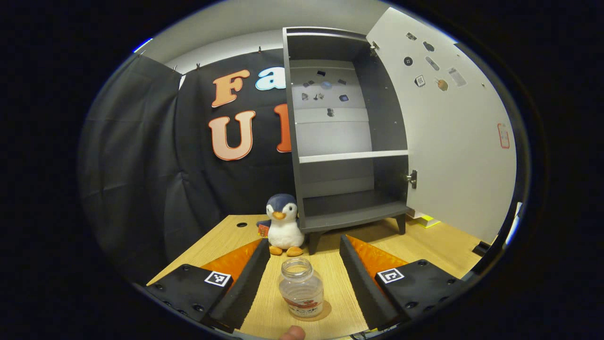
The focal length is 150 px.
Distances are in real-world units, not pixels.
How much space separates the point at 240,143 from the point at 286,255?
70.9cm

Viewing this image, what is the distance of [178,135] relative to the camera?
71.6 cm

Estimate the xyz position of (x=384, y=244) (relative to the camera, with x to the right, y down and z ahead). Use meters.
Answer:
(0.272, 0.281, 0.416)

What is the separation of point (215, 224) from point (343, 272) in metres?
0.95

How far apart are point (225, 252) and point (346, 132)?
2.482 feet

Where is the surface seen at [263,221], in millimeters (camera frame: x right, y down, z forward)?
(-144, 193, 492)

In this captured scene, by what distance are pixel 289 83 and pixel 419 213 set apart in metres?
0.68

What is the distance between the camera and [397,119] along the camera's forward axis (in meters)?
0.43

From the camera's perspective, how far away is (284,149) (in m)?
0.83

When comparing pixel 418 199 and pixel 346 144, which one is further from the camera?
pixel 346 144

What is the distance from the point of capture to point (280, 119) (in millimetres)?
813

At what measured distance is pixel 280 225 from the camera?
45.6cm

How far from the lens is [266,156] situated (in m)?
0.83

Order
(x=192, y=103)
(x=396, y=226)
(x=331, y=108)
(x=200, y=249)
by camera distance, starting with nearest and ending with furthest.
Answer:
(x=200, y=249) → (x=396, y=226) → (x=331, y=108) → (x=192, y=103)

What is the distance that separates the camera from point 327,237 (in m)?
0.55

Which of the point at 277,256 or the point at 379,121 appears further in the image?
the point at 379,121

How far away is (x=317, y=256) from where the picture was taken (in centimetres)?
42.7
